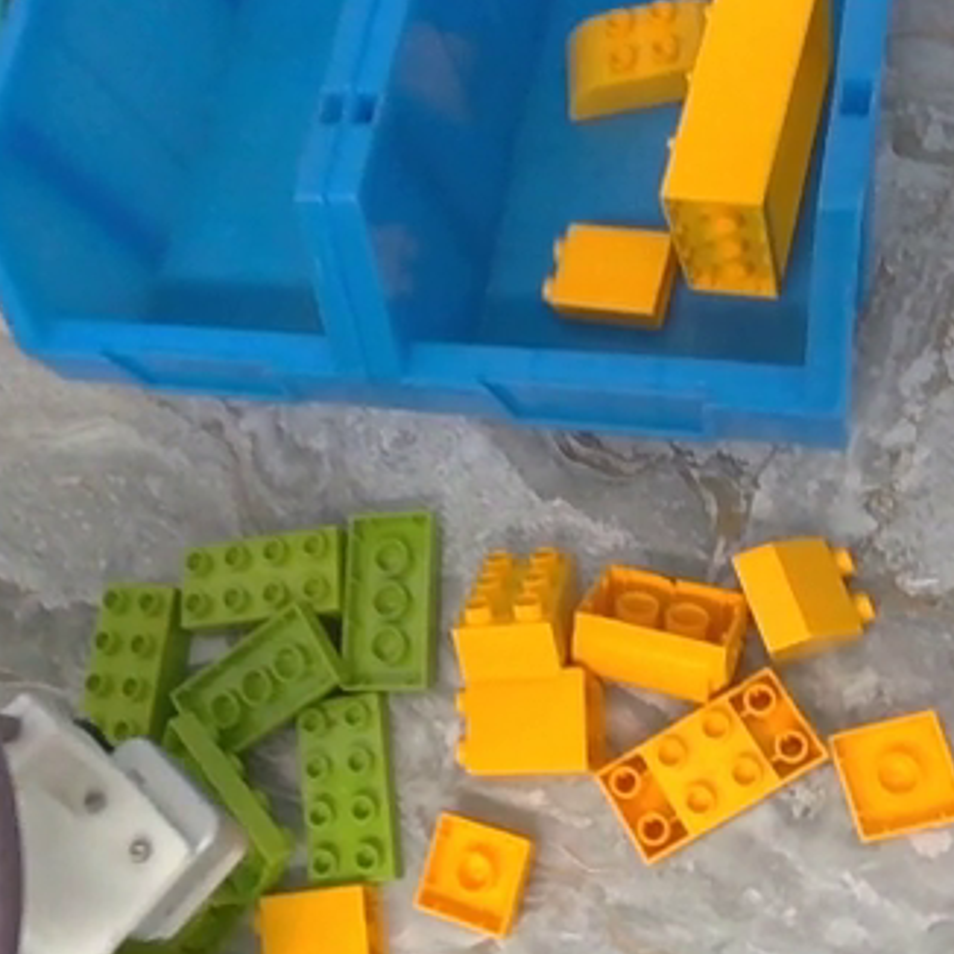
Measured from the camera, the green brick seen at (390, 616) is 16 in away.
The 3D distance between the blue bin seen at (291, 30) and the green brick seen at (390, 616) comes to 11 in.
